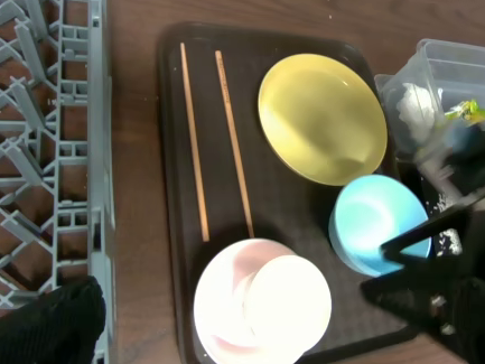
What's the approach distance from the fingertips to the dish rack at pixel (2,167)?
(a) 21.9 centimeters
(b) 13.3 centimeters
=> (a)
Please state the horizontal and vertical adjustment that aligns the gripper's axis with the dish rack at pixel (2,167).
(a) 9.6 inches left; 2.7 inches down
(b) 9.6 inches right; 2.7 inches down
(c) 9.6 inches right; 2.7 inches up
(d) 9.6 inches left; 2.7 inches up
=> (a)
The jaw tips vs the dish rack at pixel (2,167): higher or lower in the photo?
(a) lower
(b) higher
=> (a)
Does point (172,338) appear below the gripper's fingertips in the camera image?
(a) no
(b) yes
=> (b)
